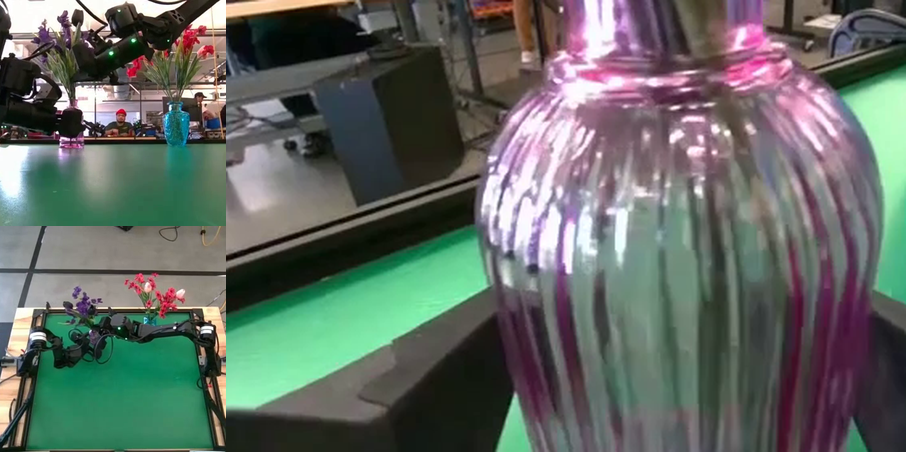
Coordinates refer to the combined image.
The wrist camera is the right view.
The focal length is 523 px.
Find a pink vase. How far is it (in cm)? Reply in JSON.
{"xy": [680, 285], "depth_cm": 6.9}
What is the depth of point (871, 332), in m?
0.084
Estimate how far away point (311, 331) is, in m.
0.206
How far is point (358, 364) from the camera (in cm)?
6.8
